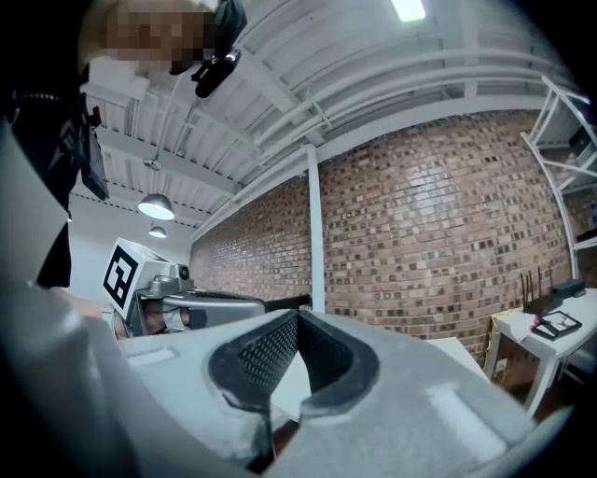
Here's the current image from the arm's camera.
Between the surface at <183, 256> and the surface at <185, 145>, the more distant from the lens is the surface at <183, 256>.
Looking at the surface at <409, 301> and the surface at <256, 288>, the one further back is the surface at <256, 288>.
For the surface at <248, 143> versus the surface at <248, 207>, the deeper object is the surface at <248, 207>.
